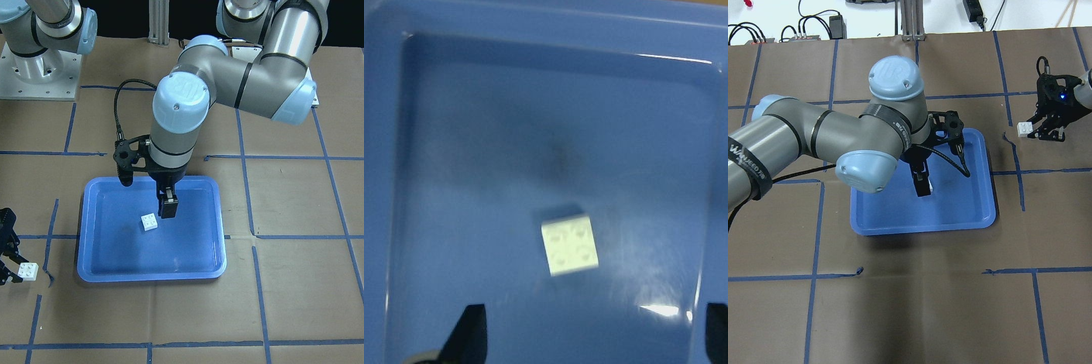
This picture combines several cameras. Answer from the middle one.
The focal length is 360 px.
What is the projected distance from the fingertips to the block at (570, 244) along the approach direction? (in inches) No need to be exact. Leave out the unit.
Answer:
3
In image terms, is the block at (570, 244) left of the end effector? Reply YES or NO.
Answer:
YES
